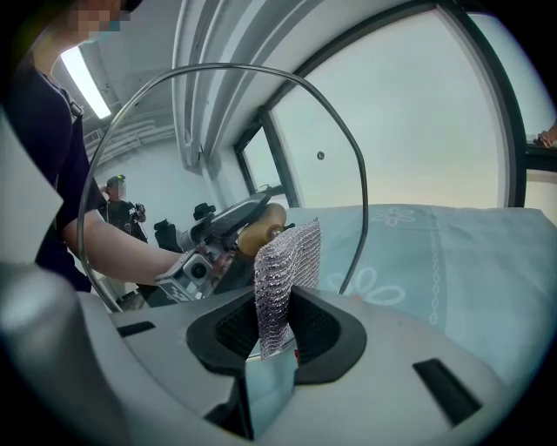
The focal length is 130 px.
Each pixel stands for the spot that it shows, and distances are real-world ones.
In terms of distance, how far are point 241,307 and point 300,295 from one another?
3.9 centimetres

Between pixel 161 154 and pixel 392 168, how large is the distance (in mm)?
3766

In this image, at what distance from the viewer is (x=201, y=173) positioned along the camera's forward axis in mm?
2630

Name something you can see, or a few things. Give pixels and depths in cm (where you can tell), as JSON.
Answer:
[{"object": "glass", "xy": [260, 147]}, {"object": "knob", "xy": [260, 229], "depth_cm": 13.7}, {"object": "silvery mesh scrubbing cloth", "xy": [285, 280]}]

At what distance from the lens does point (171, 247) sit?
6.983 ft

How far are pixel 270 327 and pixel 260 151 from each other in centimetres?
179.7

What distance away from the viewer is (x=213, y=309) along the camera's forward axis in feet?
0.203

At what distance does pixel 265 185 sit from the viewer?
182.9 centimetres

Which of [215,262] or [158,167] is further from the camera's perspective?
[158,167]

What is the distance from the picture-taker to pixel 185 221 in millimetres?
2552

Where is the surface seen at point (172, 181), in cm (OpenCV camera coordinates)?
(-227.2, -85.7, 235.3)

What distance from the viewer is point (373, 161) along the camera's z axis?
69.6 centimetres

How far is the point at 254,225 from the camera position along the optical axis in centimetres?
14.1

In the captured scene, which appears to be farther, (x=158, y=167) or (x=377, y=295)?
(x=158, y=167)

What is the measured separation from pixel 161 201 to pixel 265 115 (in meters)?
2.693

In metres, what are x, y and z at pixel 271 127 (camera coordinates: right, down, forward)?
(-0.055, -0.984, 1.213)

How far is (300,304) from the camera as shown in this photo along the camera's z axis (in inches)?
3.14

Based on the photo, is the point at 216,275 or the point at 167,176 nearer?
the point at 216,275
